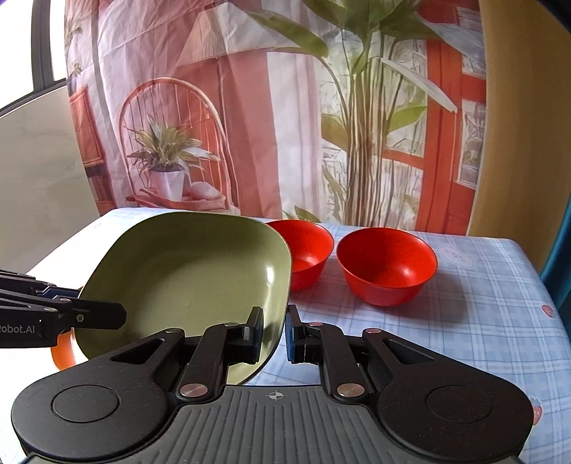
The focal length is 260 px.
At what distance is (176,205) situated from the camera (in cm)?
72.8

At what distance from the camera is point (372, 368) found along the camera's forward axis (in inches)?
2.89

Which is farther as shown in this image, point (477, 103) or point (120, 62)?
point (120, 62)

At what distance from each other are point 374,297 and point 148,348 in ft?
0.79

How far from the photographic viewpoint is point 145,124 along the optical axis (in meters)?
0.62

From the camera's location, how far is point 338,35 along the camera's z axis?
0.34 metres

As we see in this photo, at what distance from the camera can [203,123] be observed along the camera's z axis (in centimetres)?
55.5

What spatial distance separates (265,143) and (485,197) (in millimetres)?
457

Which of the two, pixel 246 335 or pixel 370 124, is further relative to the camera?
pixel 370 124

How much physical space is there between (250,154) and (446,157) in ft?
1.32

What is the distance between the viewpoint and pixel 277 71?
425 mm

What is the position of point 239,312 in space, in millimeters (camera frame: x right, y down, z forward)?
(-21, 39, 164)

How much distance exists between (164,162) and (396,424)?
2.477 ft

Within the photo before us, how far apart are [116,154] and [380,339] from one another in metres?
0.95

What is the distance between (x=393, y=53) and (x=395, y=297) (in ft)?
1.28

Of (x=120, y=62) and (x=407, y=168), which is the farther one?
(x=120, y=62)

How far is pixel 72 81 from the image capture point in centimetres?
64.1

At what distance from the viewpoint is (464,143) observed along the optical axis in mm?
346

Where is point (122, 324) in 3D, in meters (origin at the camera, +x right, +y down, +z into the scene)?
(-0.097, 0.048, 0.148)

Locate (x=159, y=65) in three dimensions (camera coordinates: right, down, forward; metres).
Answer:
(-0.283, -0.458, 0.504)

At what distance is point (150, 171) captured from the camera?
71.0 centimetres

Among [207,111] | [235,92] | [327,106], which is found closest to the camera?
[327,106]

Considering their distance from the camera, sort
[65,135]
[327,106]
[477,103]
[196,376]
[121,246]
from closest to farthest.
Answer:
1. [196,376]
2. [121,246]
3. [477,103]
4. [327,106]
5. [65,135]
